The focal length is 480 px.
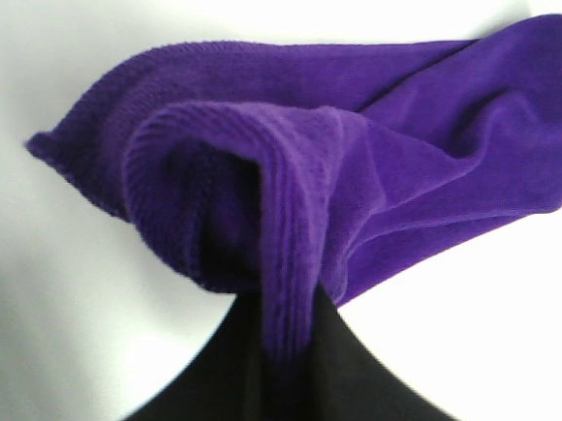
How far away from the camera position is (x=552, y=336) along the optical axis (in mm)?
297

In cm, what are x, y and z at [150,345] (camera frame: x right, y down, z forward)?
(-5.6, 5.9, 21.1)

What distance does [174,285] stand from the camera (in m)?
0.215

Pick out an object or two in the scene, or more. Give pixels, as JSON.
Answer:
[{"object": "towel", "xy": [359, 170]}]

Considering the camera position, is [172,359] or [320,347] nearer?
[320,347]

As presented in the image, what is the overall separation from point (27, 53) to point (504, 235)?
0.855 feet

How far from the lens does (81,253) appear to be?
200 millimetres

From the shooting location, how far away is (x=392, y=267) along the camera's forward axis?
24.7 centimetres

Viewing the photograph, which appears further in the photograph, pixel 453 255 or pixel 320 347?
pixel 453 255

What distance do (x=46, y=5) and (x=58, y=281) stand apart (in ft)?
0.370

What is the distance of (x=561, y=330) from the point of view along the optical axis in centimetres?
29.9

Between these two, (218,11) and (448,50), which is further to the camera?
(448,50)

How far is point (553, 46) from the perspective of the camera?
10.84 inches

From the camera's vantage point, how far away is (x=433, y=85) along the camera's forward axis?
244 mm

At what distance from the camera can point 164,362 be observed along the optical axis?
0.214 metres

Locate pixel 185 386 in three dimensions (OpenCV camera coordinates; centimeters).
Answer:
(-1.4, 2.6, 7.4)

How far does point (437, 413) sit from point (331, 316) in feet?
0.106

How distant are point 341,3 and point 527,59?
11.4 centimetres
